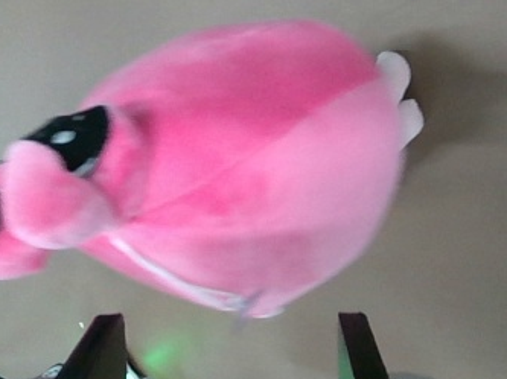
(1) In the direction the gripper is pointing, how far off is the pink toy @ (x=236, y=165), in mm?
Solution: 140 mm from the fingertips.
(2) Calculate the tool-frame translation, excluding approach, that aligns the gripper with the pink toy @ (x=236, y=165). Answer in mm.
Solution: It's 4 mm to the left and 23 mm up.
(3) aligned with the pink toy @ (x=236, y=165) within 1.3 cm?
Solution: no
